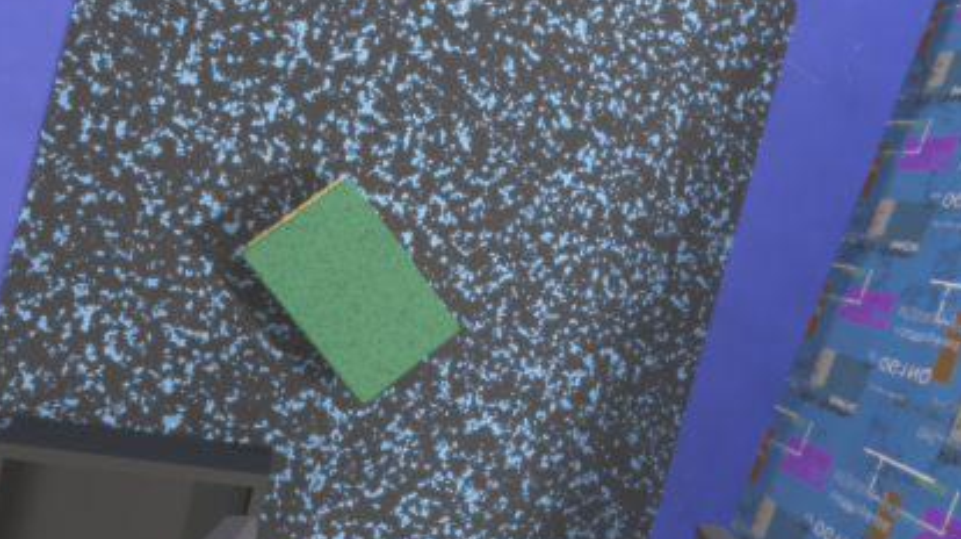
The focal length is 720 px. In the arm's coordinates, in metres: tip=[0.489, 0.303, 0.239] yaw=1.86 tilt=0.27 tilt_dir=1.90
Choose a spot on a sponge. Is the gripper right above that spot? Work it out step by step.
Sponge: at (351, 289)
Where the gripper would land: (346, 289)
Offset right in the image ≈ 0.002 m
Offset up in the image ≈ 0.000 m
Image right, in the arm's axes = (cos(yaw), sin(yaw)) = (cos(1.86), sin(1.86)) = (-0.285, 0.958)
Image up, in the arm's axes = (-sin(yaw), cos(yaw)) = (-0.958, -0.285)
Move = offset right × image right + offset up × image up = 0.002 × (-0.285, 0.958) + 0.000 × (-0.958, -0.285) = (-0.001, 0.002) m
Target = tip + move = (0.489, 0.303) + (-0.001, 0.002) = (0.488, 0.305) m
Distance to move = √((-0.001)² + 0.002²) = 0.002 m
Lined up (within 0.02 m)? 0.002 < 0.02, so yes
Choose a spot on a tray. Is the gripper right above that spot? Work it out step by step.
Tray: at (91, 533)
Where the gripper would land: (346, 289)
Offset right in the image ≈ -0.133 m
Offset up in the image ≈ -0.137 m
Image right, in the arm's axes = (cos(yaw), sin(yaw)) = (cos(1.86), sin(1.86)) = (-0.285, 0.958)
Image up, in the arm's axes = (-sin(yaw), cos(yaw)) = (-0.958, -0.285)
Move = offset right × image right + offset up × image up = -0.133 × (-0.285, 0.958) + (-0.137) × (-0.958, -0.285) = (0.169, -0.088) m
Target = tip + move = (0.489, 0.303) + (0.169, -0.088) = (0.658, 0.215) m
Distance to move = √(0.169² + (-0.088)²) = 0.191 m
Lined up (within 0.02 m)? 0.191 ≥ 0.02, so no
